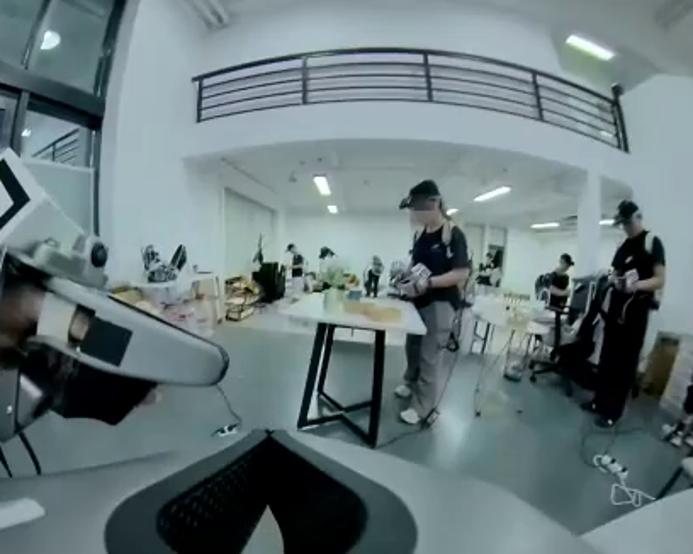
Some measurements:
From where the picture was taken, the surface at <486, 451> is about 132cm away.
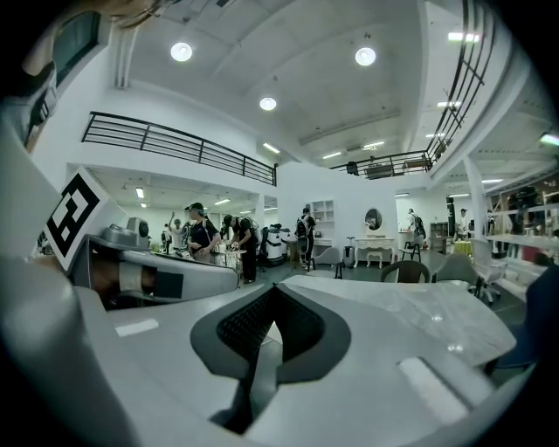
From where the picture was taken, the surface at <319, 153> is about 754cm away.
